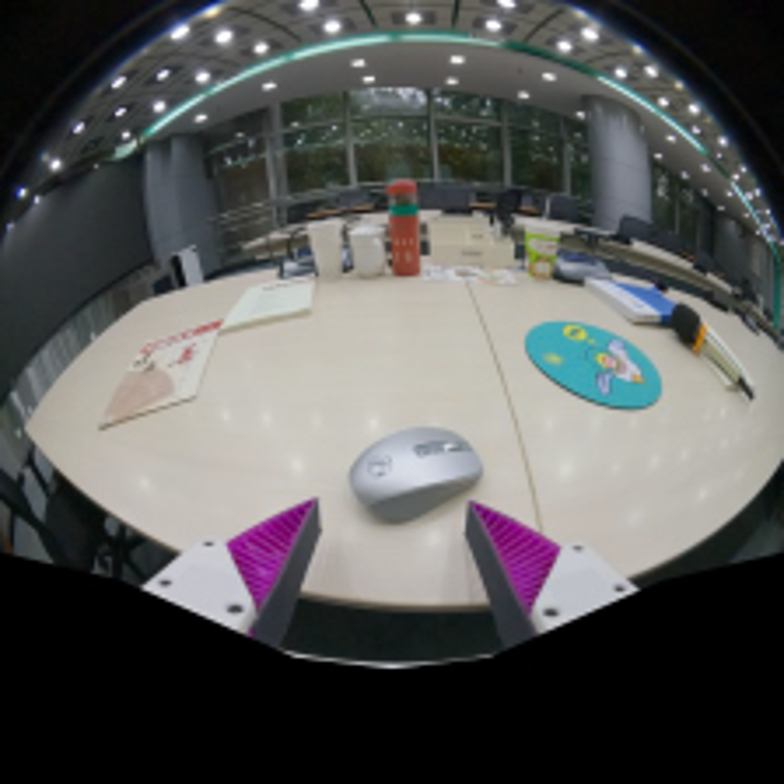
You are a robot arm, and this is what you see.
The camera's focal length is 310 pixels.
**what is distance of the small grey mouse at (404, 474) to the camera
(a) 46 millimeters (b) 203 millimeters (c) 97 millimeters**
(b)

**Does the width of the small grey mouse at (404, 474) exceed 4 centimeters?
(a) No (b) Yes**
(b)

